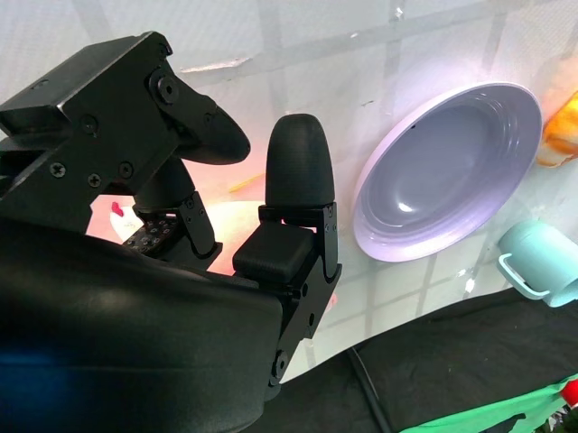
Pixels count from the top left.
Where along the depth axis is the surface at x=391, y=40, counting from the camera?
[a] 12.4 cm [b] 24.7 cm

b

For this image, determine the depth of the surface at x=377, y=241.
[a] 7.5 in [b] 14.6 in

b

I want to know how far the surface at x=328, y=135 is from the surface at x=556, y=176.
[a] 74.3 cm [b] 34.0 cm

b

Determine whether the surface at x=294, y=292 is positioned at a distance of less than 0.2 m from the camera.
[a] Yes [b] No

a

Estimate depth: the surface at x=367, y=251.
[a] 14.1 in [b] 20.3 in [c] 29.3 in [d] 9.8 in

a

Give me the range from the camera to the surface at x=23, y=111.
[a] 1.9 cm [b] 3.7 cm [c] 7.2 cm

c

